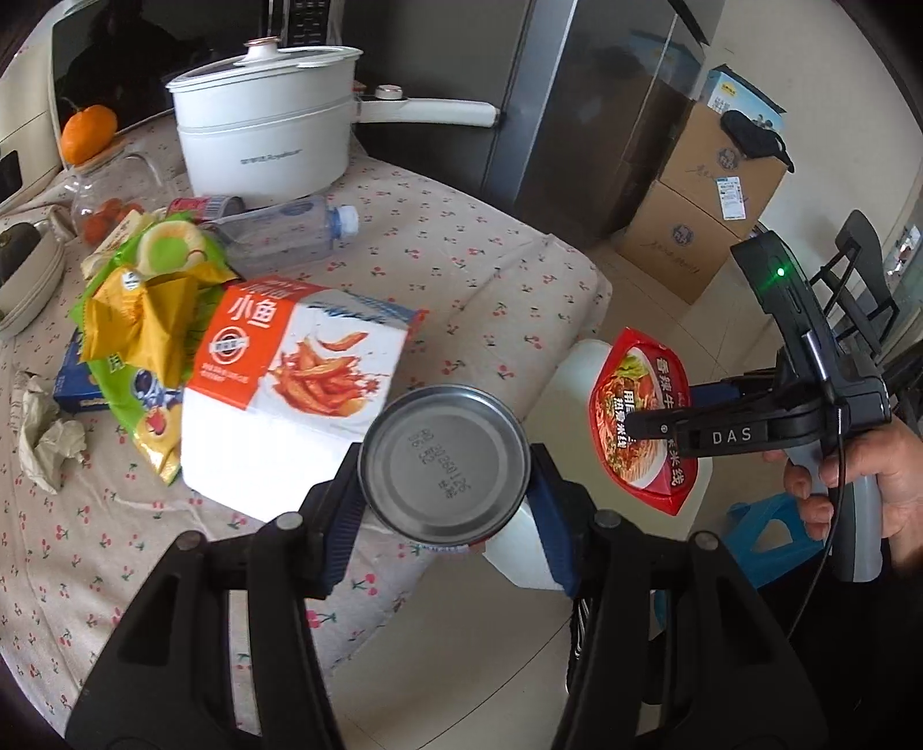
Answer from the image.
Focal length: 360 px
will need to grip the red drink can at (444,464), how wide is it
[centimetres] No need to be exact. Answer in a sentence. Edge to edge, the red drink can at (444,464) spans 5 cm.
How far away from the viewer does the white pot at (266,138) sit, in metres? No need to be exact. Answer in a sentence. From the lens, the white pot at (266,138) is about 0.26 m away.
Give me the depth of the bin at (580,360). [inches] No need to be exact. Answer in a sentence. The camera sees the bin at (580,360) at a depth of 15 in.
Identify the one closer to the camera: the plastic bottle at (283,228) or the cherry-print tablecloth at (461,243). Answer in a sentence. Checking the plastic bottle at (283,228) against the cherry-print tablecloth at (461,243), the one with less depth is the plastic bottle.
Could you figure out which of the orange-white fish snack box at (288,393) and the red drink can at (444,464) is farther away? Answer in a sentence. Comparing the red drink can at (444,464) and the orange-white fish snack box at (288,393), the more distant object is the orange-white fish snack box.
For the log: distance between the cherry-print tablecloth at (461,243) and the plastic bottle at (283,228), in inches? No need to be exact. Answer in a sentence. The distance from the cherry-print tablecloth at (461,243) to the plastic bottle at (283,228) is 7 in.
